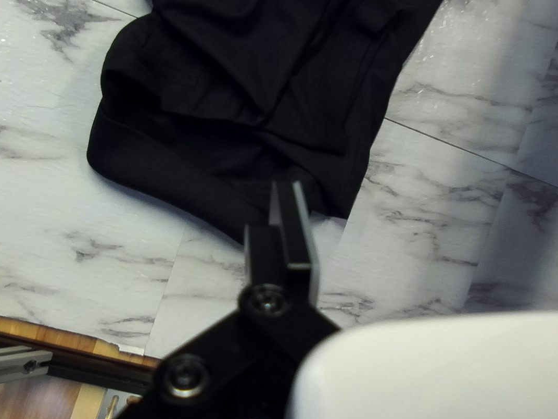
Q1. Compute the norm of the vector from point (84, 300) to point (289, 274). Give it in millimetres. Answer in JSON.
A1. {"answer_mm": 394}

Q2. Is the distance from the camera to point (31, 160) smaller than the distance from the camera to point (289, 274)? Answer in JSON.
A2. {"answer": false}

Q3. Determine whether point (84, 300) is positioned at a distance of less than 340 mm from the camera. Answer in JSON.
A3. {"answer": false}

